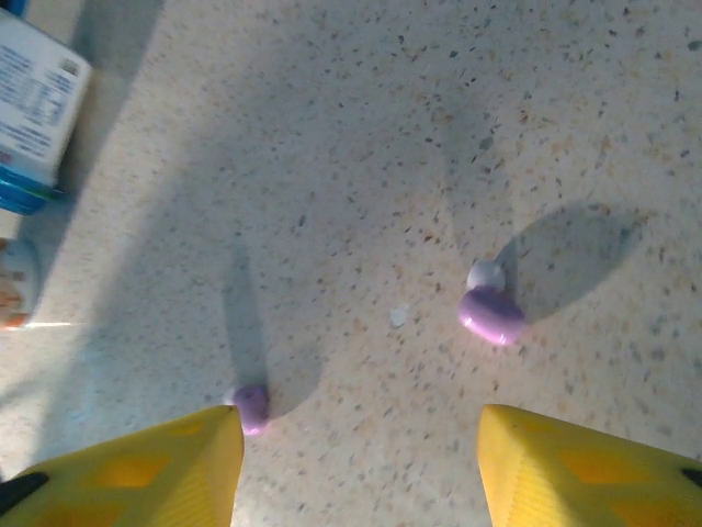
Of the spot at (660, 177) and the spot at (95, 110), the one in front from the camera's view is the spot at (660, 177).
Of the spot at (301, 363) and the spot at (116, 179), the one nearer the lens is the spot at (301, 363).
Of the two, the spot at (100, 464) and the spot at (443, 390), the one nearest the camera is the spot at (100, 464).
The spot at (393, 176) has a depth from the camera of 17 centimeters.
